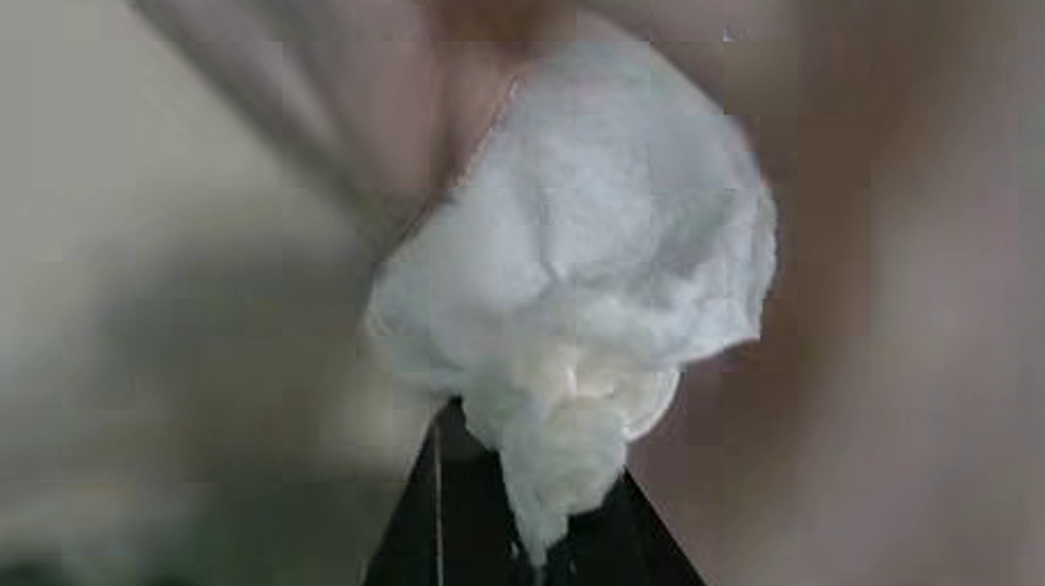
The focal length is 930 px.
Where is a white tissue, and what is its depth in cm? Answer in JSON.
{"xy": [600, 253], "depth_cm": 8.8}
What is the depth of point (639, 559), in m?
0.073
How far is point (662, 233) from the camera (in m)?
0.089
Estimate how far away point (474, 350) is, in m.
0.088
